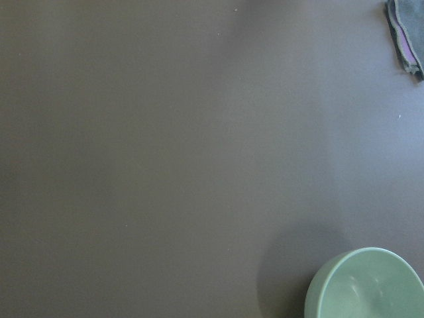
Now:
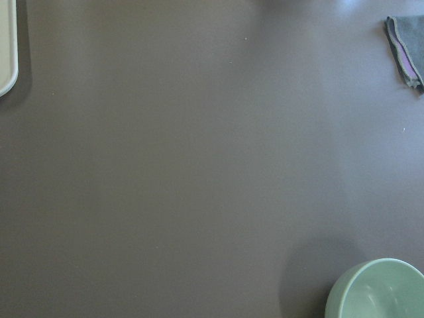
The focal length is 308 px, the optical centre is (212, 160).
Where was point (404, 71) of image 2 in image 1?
[403, 56]
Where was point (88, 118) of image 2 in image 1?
[58, 84]
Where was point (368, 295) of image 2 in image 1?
[352, 286]
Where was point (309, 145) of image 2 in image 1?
[298, 127]
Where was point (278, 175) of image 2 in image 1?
[263, 157]
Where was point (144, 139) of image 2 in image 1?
[119, 110]
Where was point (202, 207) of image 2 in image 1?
[179, 185]
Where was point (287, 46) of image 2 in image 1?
[281, 21]
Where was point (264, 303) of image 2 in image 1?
[241, 290]
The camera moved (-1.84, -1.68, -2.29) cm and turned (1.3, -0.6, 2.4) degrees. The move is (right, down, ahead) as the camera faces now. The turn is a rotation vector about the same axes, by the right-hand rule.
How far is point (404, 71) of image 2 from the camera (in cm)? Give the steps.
Same point in image 1: (403, 56)
Lens distortion: small
Corrected for the turn = (403, 56) rotated by (-1.3, 0.6, -2.4) degrees = (402, 55)
Shift in y = 55 − 71 = -16 px
Pixels from centre = 55 − 160 = -105 px
Depth = (focal length × move down − pixels from centre × move ahead) ÷ shift = (308 × (-1.68) − (-105) × (-2.29)) ÷ (-16) = (-517.44 − 240.45) ÷ (-16) = -757.89 ÷ (-16) = 47.4 cm
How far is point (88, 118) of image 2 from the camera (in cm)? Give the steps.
Same point in image 1: (58, 84)
Lens distortion: small
Corrected for the turn = (58, 84) rotated by (-1.3, 0.6, -2.4) degrees = (60, 98)
Shift in x = 60 − 88 = -28 px
Pixels from centre = 60 − 212 = -152 px
Depth = (focal length × move right − pixels from centre × move ahead) ÷ shift = (308 × (-1.84) − (-152) × (-2.29)) ÷ (-28) = (-566.72 − 348.08) ÷ (-28) = -914.8 ÷ (-28) = 32.7 cm
